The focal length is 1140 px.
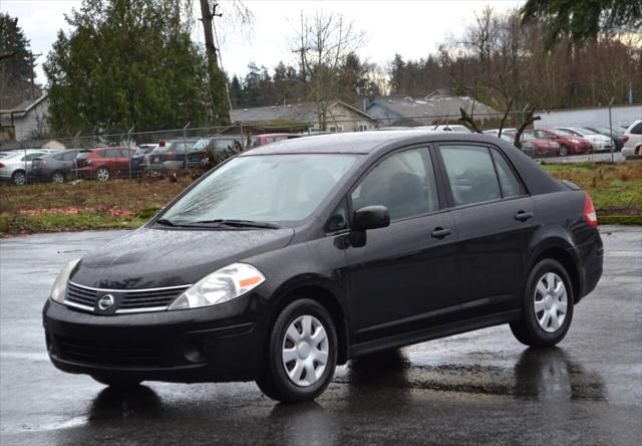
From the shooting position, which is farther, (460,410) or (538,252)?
(538,252)

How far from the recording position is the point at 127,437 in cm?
627

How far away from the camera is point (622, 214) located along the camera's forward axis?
777 inches

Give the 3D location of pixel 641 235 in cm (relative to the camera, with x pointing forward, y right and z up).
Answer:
(1694, 474, -19)

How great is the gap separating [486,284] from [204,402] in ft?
7.42

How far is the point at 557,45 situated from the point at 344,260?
19.4 meters

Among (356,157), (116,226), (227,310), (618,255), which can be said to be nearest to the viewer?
(227,310)

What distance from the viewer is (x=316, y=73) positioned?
220 ft

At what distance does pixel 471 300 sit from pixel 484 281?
0.62 ft

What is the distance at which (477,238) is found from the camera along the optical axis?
26.6 feet

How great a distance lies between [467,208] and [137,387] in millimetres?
2627

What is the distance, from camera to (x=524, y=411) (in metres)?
6.63

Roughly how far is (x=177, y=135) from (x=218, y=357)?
43.2 meters

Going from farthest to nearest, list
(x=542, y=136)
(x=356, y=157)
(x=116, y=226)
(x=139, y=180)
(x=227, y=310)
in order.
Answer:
1. (x=542, y=136)
2. (x=139, y=180)
3. (x=116, y=226)
4. (x=356, y=157)
5. (x=227, y=310)

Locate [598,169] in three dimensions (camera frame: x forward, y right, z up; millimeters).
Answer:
(34625, 8394, 1624)

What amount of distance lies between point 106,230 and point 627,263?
12.5m

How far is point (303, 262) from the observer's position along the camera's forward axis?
6961 mm

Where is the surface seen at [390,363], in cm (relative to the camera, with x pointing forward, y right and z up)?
(829, 51, -101)

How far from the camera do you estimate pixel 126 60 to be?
2394 inches

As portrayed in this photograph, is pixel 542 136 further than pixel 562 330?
Yes

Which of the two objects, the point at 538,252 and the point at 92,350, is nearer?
the point at 92,350

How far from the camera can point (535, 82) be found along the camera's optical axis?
75562 millimetres

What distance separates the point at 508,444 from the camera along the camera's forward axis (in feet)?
19.2
